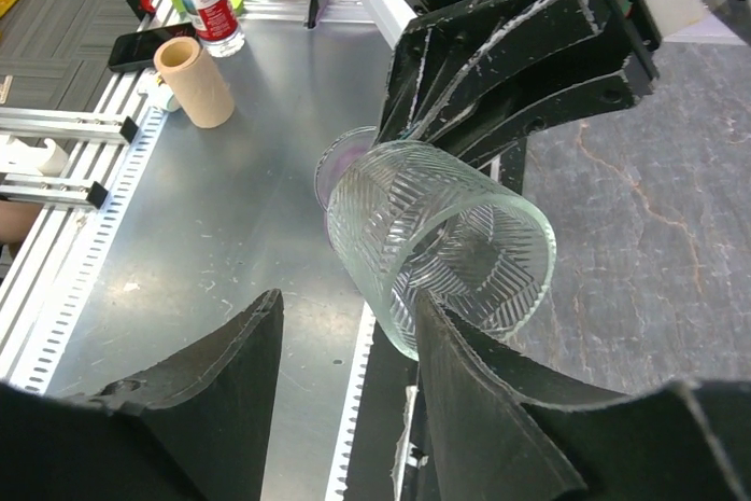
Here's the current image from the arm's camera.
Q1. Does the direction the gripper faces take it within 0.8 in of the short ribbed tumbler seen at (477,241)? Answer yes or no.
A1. no

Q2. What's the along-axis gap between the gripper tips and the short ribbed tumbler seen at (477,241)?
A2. approx. 1.3 in

